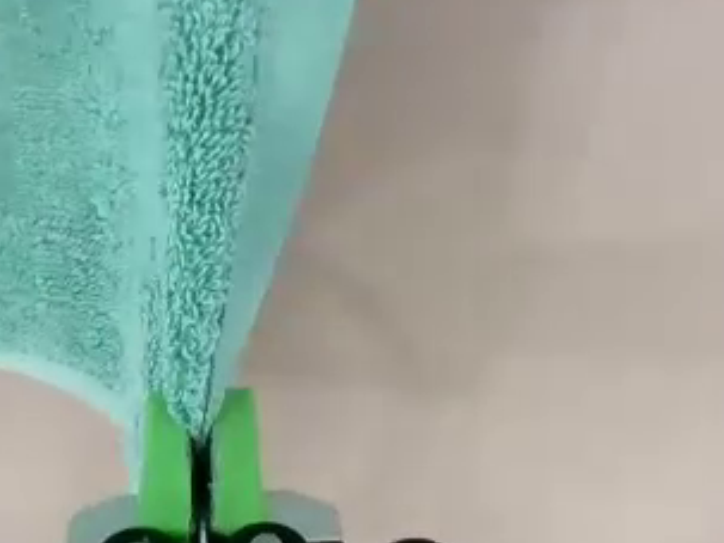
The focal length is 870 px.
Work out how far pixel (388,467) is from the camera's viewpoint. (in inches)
I'd say 9.5 in.
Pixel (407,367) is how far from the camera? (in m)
0.230 m from the camera.
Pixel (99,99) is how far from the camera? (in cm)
19.7 cm, roughly.
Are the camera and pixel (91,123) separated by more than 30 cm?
no
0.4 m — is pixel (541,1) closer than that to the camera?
yes
